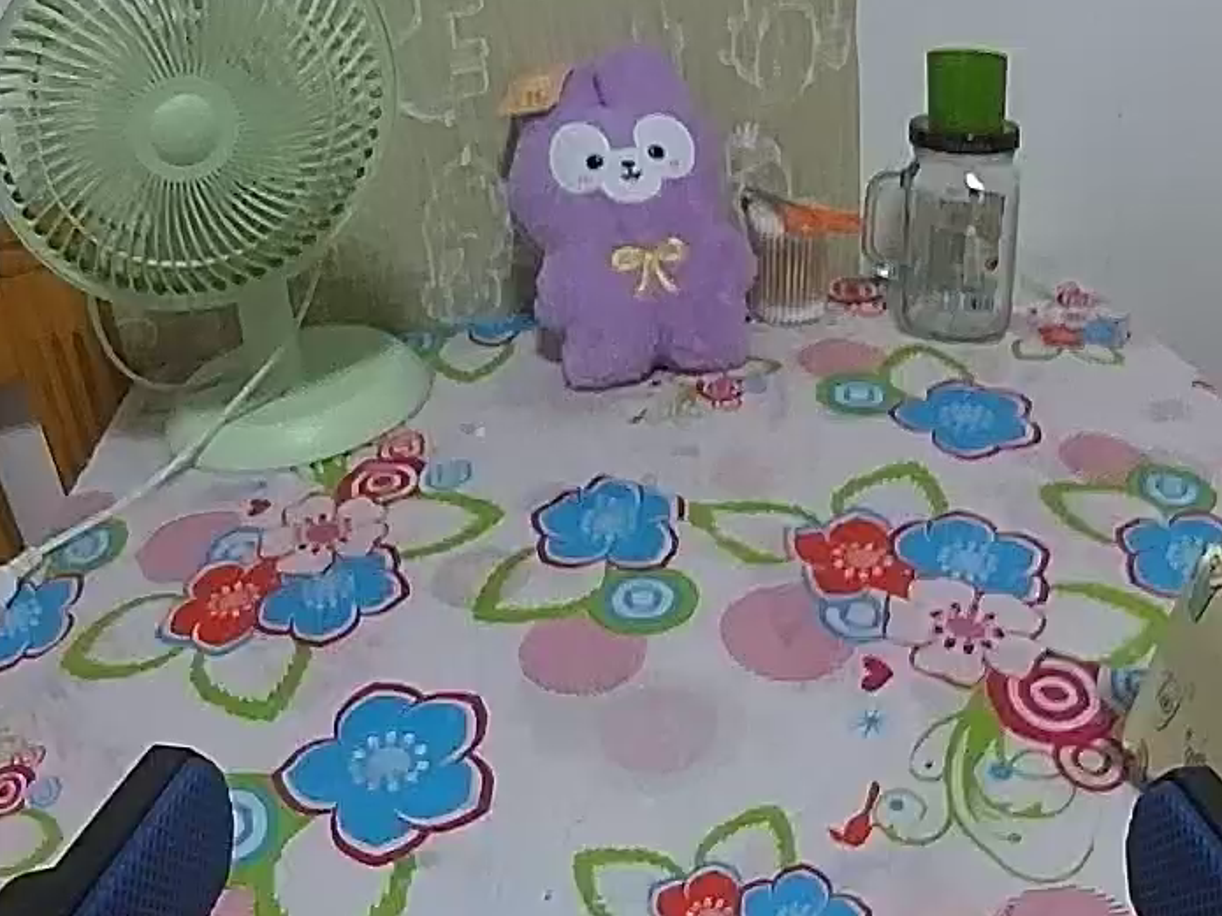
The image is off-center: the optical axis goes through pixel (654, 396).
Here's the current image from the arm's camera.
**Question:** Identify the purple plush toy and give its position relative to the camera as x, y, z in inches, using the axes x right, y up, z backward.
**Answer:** (-1.3, 6.8, -25.9)

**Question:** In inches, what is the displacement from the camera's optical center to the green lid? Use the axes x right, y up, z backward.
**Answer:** (7.0, 9.2, -24.7)

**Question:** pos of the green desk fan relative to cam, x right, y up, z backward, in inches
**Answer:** (-9.0, 6.7, -18.0)

